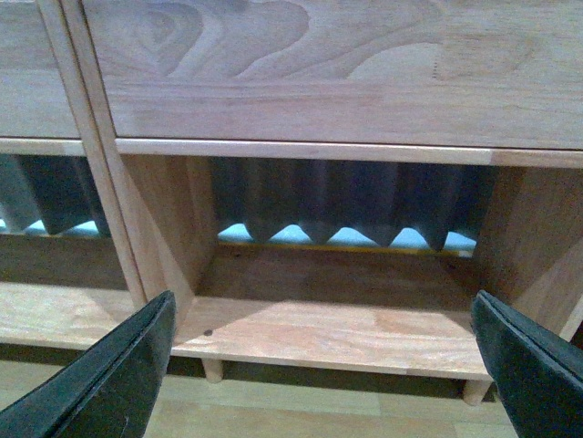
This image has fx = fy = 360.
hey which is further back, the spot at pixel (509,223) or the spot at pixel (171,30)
the spot at pixel (509,223)
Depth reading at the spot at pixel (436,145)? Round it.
37 centimeters
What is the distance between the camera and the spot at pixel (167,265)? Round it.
56 centimeters
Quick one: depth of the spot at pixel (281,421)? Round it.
65 centimeters
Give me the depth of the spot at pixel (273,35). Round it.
32 centimeters
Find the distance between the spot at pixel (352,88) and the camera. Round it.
34 centimeters
